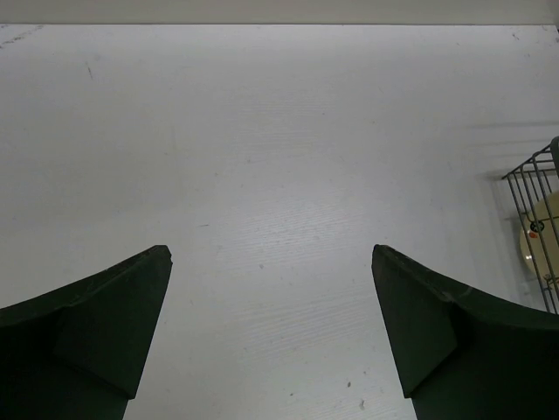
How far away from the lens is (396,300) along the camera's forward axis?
0.119 metres

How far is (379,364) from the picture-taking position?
0.413 m

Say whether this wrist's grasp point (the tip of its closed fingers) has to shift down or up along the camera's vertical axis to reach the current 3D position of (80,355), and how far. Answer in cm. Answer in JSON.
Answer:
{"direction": "down", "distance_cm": 1.9}

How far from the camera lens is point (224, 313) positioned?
38.4cm

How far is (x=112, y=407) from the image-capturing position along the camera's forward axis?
0.101 meters

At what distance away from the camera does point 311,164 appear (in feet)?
1.476

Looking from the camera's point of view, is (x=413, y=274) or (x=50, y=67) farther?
(x=50, y=67)

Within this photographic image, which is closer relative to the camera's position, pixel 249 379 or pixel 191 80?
pixel 249 379

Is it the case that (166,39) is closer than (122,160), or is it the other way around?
(122,160)

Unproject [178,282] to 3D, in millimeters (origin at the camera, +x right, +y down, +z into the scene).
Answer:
(-115, 75, 380)

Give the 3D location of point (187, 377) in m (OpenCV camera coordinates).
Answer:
(-0.101, 0.172, 0.361)

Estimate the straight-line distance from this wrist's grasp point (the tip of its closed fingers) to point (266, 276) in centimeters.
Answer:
26.1

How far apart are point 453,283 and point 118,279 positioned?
100mm

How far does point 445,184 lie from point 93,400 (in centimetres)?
50.5

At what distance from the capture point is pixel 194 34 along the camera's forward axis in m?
0.451

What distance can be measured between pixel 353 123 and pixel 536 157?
0.323 metres

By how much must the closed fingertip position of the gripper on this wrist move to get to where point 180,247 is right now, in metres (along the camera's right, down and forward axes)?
(-0.110, 0.020, 0.239)

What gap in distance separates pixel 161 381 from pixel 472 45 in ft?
2.216

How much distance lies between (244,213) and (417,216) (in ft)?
0.789

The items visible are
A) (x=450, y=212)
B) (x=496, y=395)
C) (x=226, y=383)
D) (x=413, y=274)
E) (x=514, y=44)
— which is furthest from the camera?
(x=514, y=44)

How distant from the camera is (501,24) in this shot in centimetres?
59.6

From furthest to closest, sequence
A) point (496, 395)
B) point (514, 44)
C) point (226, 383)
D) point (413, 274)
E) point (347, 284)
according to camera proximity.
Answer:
point (514, 44) > point (347, 284) > point (226, 383) > point (413, 274) > point (496, 395)

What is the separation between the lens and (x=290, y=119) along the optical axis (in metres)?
0.457

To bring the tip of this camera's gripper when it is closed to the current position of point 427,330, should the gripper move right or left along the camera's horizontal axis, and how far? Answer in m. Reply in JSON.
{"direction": "right", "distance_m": 0.046}

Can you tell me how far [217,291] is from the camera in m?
0.387

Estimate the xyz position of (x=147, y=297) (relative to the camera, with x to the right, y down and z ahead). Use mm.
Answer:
(-50, 31, 127)

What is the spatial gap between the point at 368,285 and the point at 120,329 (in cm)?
36.6
